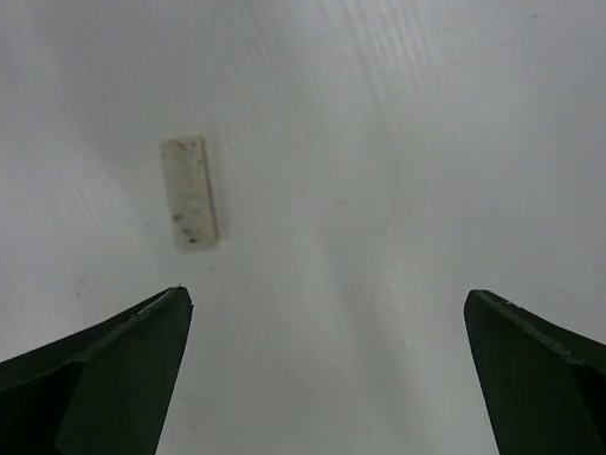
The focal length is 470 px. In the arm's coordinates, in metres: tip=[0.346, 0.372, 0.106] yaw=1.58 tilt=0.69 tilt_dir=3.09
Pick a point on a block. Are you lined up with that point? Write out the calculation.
Block: pixel (191, 190)
Going straight down, the gripper lands at: (317, 244)
Gap right in the picture ≈ -0.061 m
Gap up in the picture ≈ 0.029 m
Picture right, in the arm's axes = (cos(yaw), sin(yaw)) = (cos(1.58), sin(1.58)) = (-0.009, 1.000)
Picture up, in the arm's axes = (-sin(yaw), cos(yaw)) = (-1.000, -0.009)
Move = gap right × picture right + gap up × picture up = -0.061 × (-0.009, 1.000) + 0.029 × (-1.000, -0.009) = (-0.028, -0.061) m
New position = tip + move = (0.346, 0.372) + (-0.028, -0.061) = (0.318, 0.311) m
Length of the move = √((-0.028)² + (-0.061)²) = 0.067 m
Lined up (within 0.02 m)? 0.067 ≥ 0.02, so no
